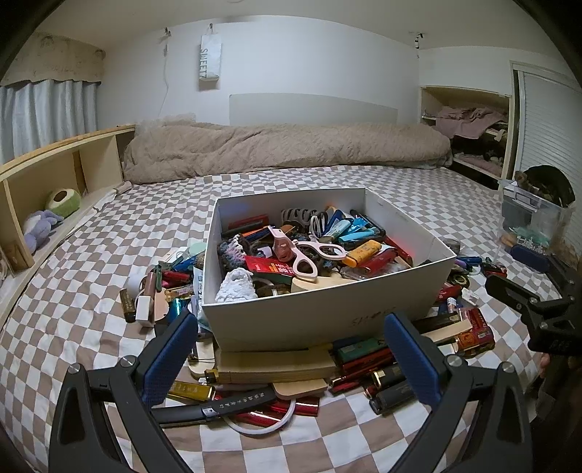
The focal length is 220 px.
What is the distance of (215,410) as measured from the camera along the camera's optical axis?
6.44 inches

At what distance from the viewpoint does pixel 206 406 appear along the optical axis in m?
0.165

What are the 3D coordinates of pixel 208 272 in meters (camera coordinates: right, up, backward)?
(-0.087, -0.025, -0.231)

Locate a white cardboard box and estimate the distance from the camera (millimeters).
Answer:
(308, 313), 207 millimeters

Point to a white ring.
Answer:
(261,425)

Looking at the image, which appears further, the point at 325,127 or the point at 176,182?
the point at 325,127

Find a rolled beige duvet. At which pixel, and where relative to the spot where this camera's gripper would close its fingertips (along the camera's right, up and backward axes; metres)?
[283, 149], offset (-0.025, 0.512, -0.864)

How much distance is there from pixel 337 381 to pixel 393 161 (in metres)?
1.175

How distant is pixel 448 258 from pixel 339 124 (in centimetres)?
114.0

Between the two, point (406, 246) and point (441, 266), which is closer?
point (441, 266)

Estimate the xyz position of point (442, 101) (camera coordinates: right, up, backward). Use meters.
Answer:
(1.245, 1.202, -1.189)

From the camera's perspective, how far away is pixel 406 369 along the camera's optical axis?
0.253 feet

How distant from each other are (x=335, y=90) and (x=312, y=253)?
1.327 metres

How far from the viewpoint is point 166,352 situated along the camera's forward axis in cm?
7.3

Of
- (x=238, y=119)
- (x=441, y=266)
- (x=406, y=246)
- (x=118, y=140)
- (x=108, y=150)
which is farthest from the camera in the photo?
(x=238, y=119)

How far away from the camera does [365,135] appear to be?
1.025 m

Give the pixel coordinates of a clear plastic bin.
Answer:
(534, 217)

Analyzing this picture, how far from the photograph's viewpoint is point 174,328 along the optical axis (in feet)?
0.286

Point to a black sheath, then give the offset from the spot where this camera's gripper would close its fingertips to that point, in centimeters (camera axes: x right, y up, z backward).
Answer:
(218, 406), offset (-6.7, -11.6, -3.7)

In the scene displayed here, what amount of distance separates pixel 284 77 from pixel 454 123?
1.144 metres

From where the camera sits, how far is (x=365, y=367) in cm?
21.5

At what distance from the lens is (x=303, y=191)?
414 mm
